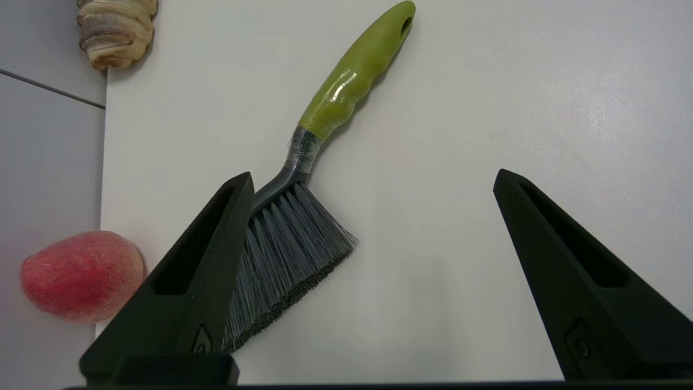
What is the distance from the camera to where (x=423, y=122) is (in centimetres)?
25.1

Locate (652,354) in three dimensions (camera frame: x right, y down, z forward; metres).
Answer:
(0.054, 0.028, 0.062)

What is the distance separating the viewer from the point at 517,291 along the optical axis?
0.22 meters

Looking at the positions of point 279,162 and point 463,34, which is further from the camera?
point 279,162

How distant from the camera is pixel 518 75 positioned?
232 mm

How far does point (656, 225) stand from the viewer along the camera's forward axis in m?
0.20

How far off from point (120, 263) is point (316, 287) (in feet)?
0.52

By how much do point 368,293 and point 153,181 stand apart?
234 millimetres

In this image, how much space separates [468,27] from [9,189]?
37.0 centimetres

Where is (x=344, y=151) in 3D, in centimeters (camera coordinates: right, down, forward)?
(-0.6, -3.7, 27.0)

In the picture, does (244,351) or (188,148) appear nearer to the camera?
(244,351)

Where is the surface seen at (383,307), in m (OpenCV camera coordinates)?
(0.022, 0.077, 0.249)

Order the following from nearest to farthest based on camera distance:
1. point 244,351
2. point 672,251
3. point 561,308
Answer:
1. point 561,308
2. point 672,251
3. point 244,351

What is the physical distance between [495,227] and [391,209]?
0.231ft

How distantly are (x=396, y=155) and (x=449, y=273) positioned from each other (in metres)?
0.09

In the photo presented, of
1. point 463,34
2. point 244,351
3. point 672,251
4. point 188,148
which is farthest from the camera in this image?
point 188,148

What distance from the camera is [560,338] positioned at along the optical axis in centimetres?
8.9

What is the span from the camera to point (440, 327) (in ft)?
0.77

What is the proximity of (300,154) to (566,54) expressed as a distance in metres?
0.19

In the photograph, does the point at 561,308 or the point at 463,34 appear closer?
the point at 561,308

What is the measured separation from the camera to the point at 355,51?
0.24 meters

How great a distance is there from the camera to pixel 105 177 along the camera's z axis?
0.35 metres

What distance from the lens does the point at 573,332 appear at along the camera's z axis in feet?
0.27
